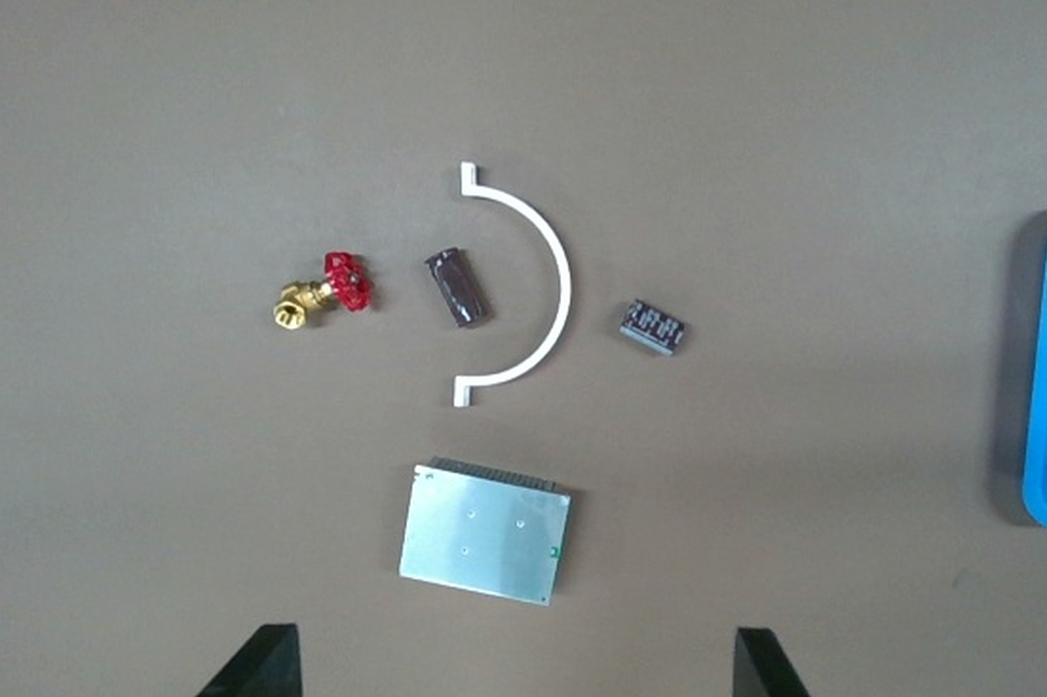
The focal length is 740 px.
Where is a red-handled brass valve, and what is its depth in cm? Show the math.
Pixel: (348, 285)
Opposite edges: (279, 301), (366, 274)
Size in pixels = sqrt((366 - 279)**2 + (301 - 274)**2) = 91 px
Real size ~ 7.5 cm
Depth = focal length * real size / size in pixels = 740 * 7.5 / 91 = 61.0 cm
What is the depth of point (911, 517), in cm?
63.3
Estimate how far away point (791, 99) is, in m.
0.587
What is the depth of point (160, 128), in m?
0.614
